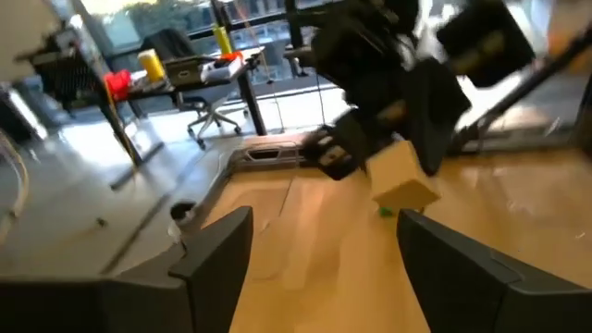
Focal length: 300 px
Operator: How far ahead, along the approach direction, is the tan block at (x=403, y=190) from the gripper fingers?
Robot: Approximately 0.071 meters.
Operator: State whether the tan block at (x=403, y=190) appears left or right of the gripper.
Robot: Right.
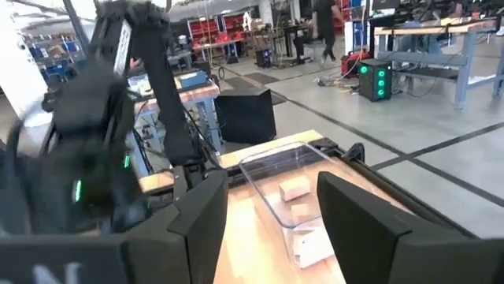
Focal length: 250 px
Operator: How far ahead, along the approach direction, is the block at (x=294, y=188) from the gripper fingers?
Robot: Approximately 0.369 meters.
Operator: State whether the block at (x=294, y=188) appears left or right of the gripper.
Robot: Right.
